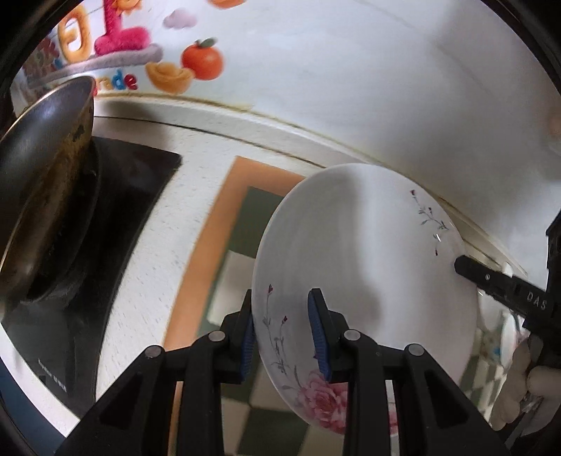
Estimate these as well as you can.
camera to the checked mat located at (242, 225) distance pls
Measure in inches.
9.5 in
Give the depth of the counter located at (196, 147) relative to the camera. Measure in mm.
269 mm
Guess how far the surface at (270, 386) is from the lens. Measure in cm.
18.3 cm
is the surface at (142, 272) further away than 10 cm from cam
Yes
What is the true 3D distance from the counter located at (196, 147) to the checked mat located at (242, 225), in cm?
13.8 cm
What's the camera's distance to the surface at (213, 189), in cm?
25.1 cm
